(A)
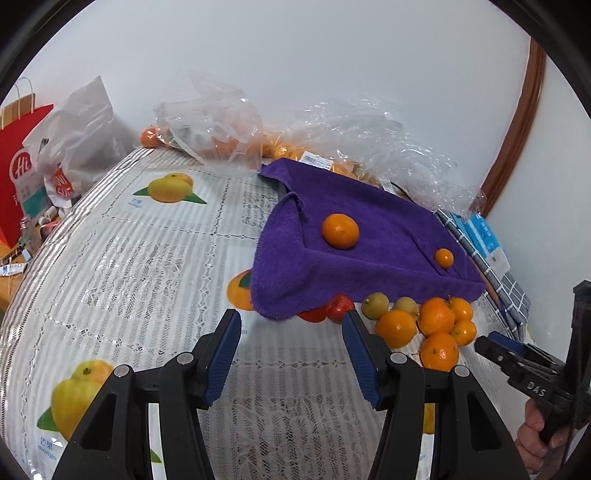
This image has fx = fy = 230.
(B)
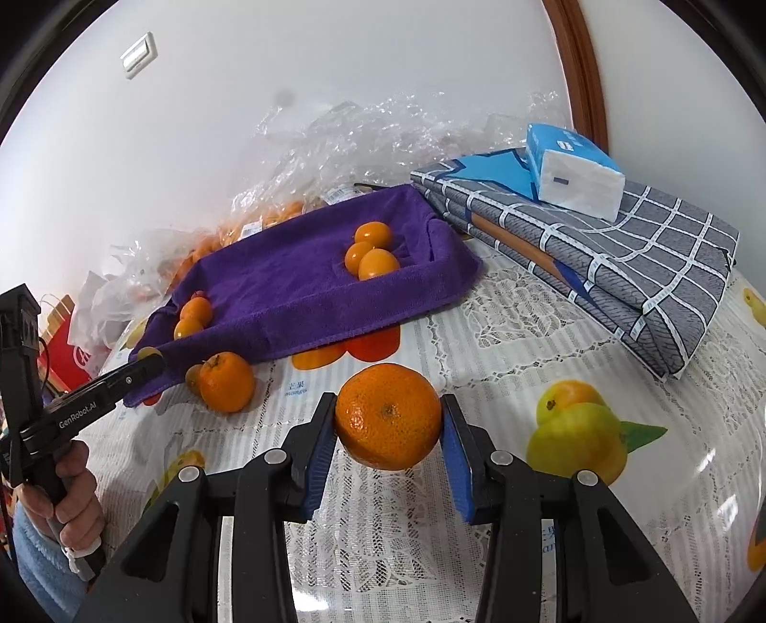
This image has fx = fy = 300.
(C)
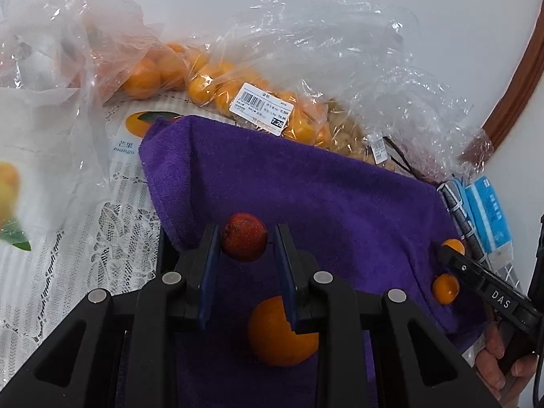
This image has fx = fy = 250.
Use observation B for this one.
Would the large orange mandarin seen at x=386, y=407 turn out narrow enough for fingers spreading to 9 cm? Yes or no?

Yes.

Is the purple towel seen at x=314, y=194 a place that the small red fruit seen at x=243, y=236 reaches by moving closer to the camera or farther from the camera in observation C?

farther

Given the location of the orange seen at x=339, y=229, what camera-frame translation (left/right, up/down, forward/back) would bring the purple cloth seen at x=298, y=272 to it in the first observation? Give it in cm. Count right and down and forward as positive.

[4.4, -3.9, 6.6]

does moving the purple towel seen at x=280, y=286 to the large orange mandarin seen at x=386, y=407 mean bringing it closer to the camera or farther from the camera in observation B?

closer

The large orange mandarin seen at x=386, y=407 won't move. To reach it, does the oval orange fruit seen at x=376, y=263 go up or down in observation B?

down

